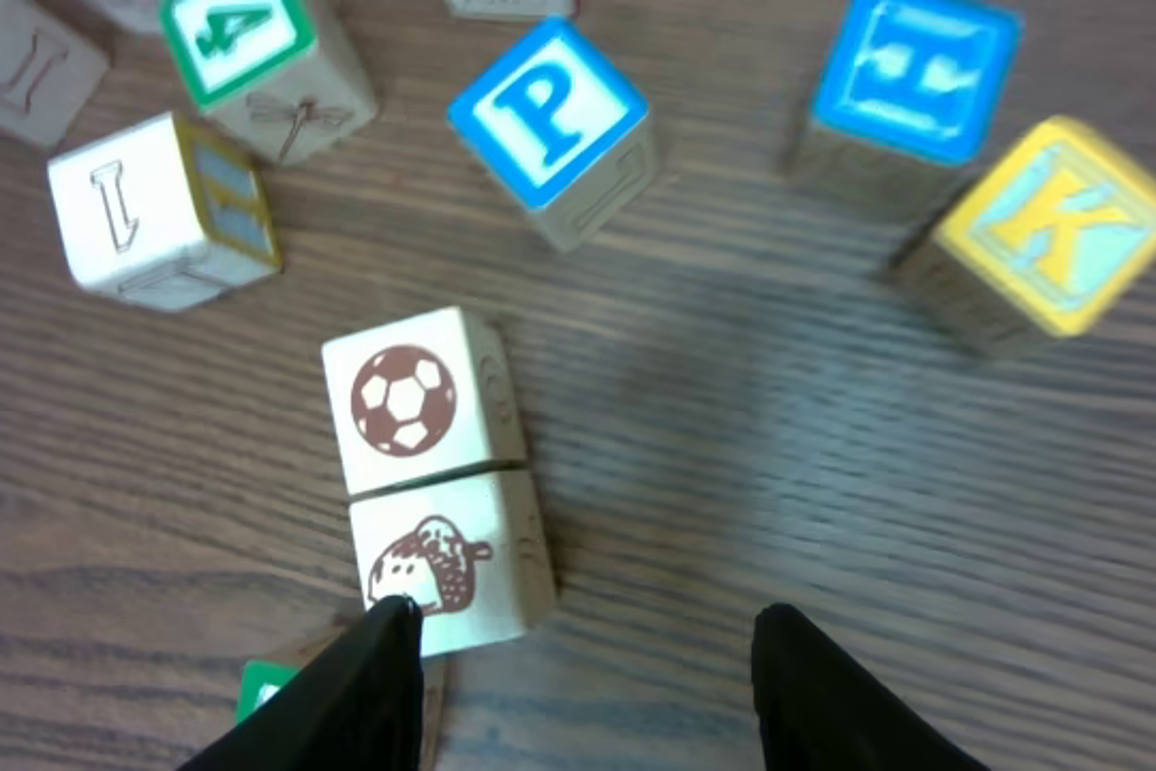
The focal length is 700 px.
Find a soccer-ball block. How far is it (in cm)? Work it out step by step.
Pixel: (416, 373)
Endpoints: (404, 319), (437, 475)
Apparent size = sqrt((437 - 404)^2 + (475 - 319)^2) = 159 px
Physical size: about 3.0 cm
Distance = focal length * physical size / apparent size = 700 * 3.0 / 159 = 13.2 cm
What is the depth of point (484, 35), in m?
0.17
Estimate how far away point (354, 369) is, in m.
0.13
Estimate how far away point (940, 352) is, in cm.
14.9
